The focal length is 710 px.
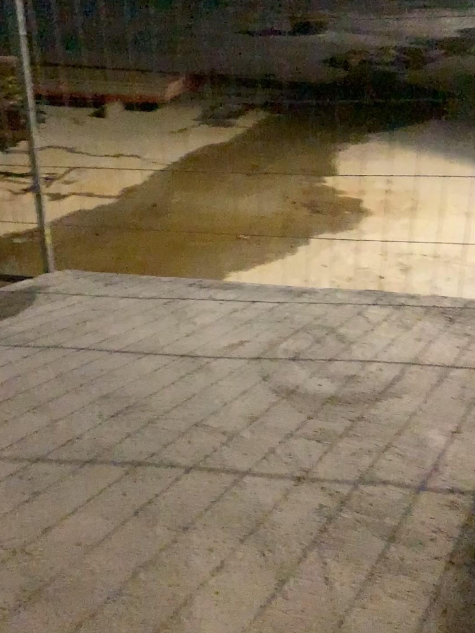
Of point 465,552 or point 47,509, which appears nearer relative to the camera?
point 465,552

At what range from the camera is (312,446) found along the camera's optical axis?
2.14 meters

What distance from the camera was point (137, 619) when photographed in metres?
1.63

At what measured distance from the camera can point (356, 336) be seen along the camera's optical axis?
2.68 m

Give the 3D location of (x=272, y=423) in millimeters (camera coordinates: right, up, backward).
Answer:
(112, -337, -2248)

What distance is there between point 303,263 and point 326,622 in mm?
2458

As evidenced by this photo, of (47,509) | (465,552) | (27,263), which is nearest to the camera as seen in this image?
(465,552)

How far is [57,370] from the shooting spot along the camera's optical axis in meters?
2.60

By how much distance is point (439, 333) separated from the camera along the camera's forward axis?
105 inches

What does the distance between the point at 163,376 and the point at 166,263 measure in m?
1.52

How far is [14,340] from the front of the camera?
2.83 metres

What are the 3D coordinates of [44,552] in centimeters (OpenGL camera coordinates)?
(-50, -61, -182)

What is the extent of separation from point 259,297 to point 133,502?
129cm

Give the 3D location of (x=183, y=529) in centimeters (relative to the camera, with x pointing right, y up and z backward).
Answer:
(-14, -56, -186)

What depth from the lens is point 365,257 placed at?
3.85 meters

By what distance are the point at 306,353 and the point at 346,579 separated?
1038mm

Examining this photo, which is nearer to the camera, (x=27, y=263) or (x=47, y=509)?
(x=47, y=509)

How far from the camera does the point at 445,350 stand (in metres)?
2.56

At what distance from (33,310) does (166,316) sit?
1.99 ft

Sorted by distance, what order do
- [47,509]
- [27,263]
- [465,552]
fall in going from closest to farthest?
[465,552] → [47,509] → [27,263]

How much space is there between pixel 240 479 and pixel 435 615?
64 cm

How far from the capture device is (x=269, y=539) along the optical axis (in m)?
1.82
